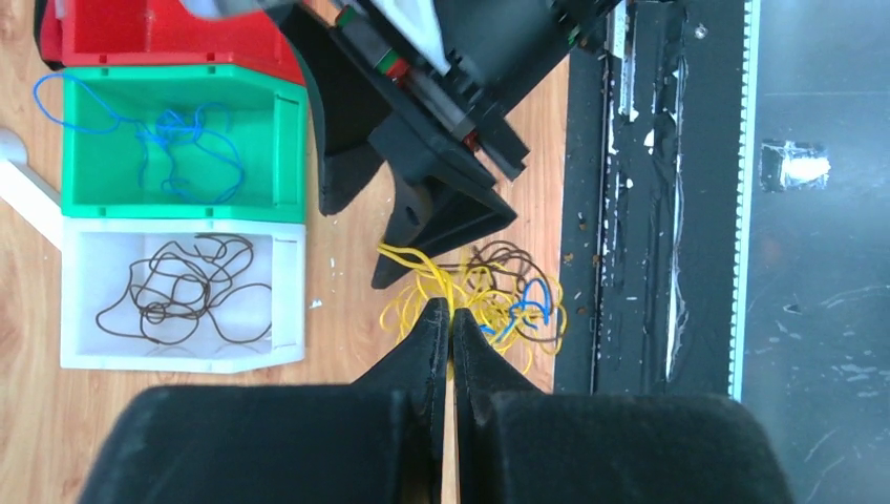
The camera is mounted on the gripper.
The physical width of the white plastic bin comes out to 12 cm.
The depth of the white plastic bin is 39 cm.
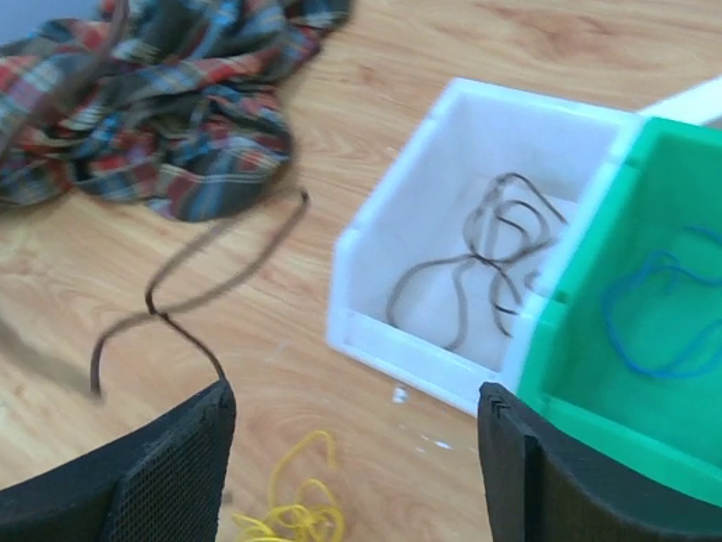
The depth of the white plastic bin is 38 cm.
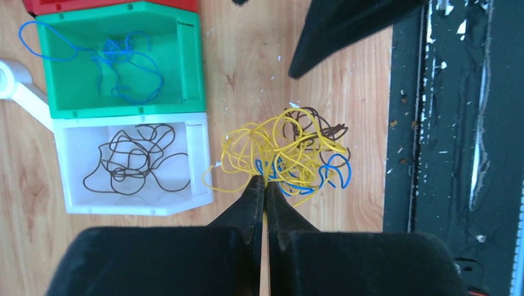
The depth of the white plastic bin is 35 cm.
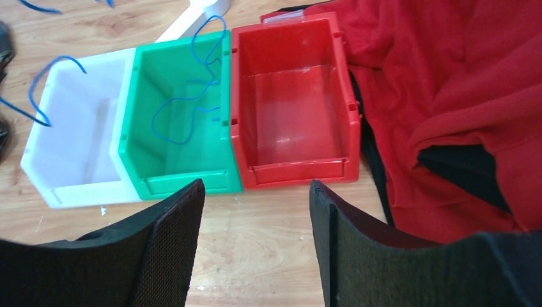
The depth of the red bin at <294, 103> is 35 cm.
